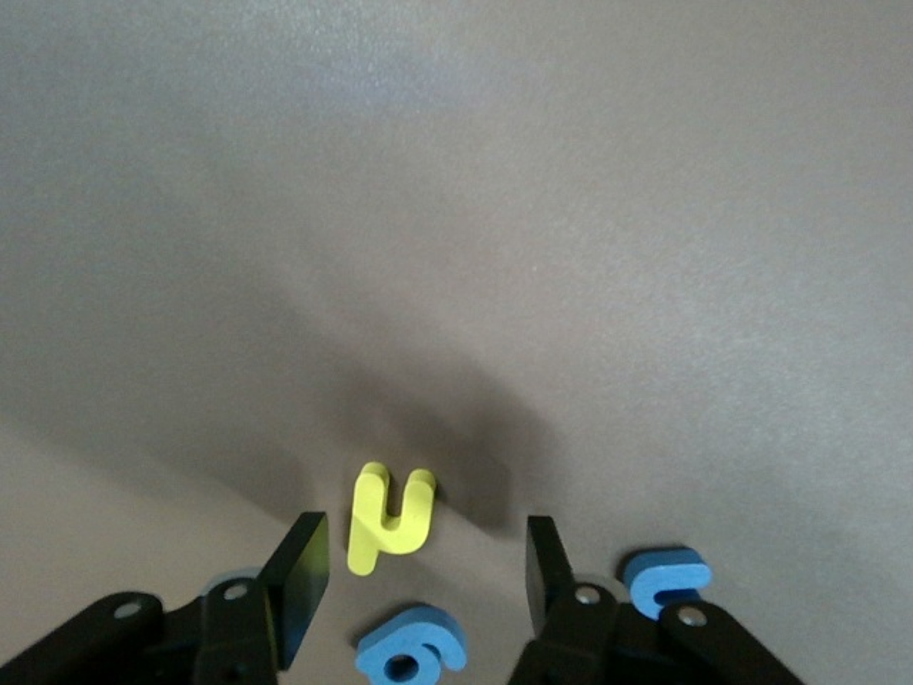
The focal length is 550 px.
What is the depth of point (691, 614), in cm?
10.5
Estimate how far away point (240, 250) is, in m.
0.154
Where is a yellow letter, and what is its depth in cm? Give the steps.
Pixel: (375, 534)
Endpoints: (353, 516), (428, 527)
Size in pixels = sqrt((428 - 353)**2 + (527 - 516)**2) = 76 px
Actual size ~ 2.2 cm
Distance from the camera = focal length * actual size / size in pixels = 550 * 2.2 / 76 = 15.9 cm
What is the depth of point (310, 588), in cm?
14.1
